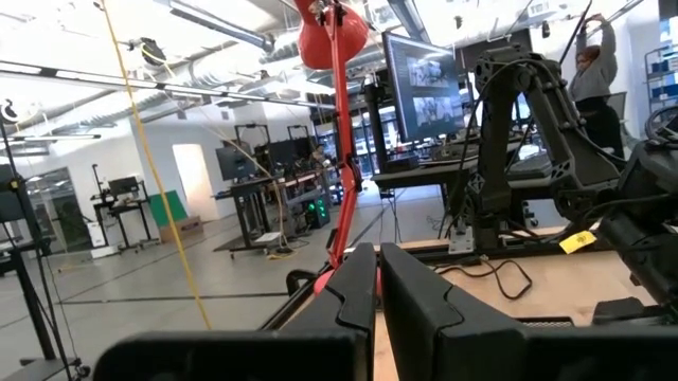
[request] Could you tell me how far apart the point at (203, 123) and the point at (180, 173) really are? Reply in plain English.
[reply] Best guess: 3.2 feet.
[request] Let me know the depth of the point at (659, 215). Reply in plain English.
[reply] Somewhere near 1.2 feet.
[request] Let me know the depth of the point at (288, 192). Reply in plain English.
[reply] I'd say 17.1 feet.
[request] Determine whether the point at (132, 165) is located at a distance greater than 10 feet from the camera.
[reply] Yes.
